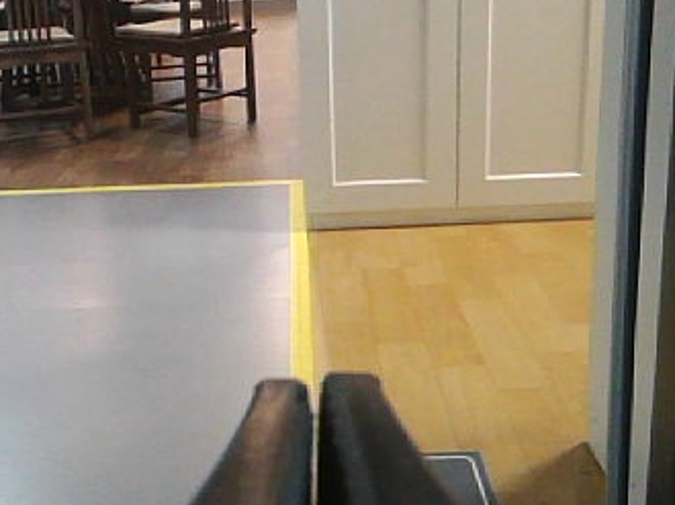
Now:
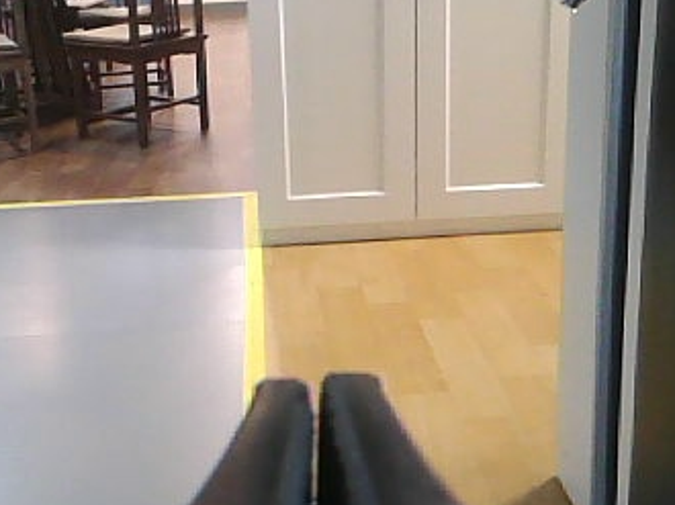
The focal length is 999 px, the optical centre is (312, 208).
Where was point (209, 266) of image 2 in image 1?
[256, 249]
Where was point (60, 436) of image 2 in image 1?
[120, 397]
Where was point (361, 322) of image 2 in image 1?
[401, 301]
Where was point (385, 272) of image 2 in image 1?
[425, 256]
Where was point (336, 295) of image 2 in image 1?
[378, 276]
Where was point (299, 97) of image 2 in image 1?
[345, 87]
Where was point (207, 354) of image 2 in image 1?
[256, 327]
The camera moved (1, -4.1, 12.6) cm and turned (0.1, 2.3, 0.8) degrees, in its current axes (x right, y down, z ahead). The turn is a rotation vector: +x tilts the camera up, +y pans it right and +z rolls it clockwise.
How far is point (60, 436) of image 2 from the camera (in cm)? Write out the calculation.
Same point in image 1: (120, 397)
Lens distortion: small
Corrected for the turn = (120, 397) rotated by (-0.1, -2.3, -0.8) degrees = (81, 403)
Shift in y = 403 − 436 = -33 px
Pixels from centre = 403 − 208 = 195 px
Depth = (focal length × move down − pixels from centre × move ahead) / shift = (999 × (-4.1) − 195 × 12.6) / (-33) = (-4095.9 − 2457) / (-33) = -6552.9 / (-33) = 198.6 cm
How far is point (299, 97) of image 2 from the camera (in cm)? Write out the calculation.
Same point in image 1: (345, 87)
Lens distortion: small
Corrected for the turn = (345, 87) rotated by (-0.1, -2.3, -0.8) degrees = (303, 89)
Shift in y = 89 − 97 = -8 px, too small to triangulate
Depth ≈ 295.3 cm
